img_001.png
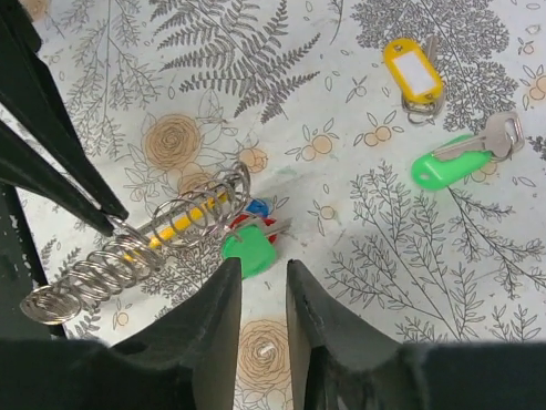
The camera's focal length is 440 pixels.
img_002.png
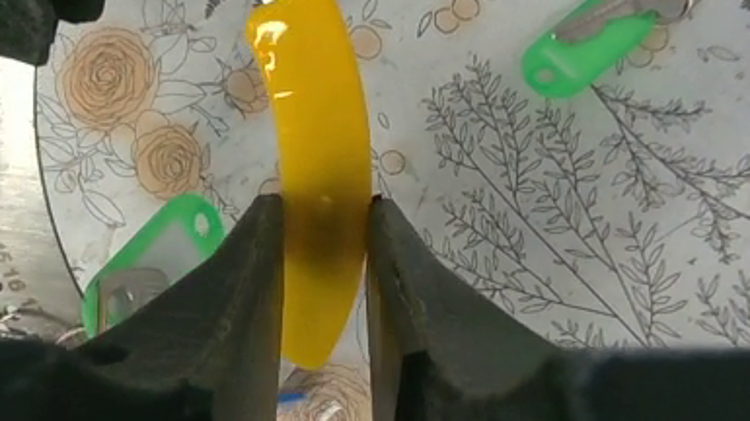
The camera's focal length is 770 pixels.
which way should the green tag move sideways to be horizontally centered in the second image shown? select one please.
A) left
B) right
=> A
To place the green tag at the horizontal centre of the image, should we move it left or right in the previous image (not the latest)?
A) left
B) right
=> A
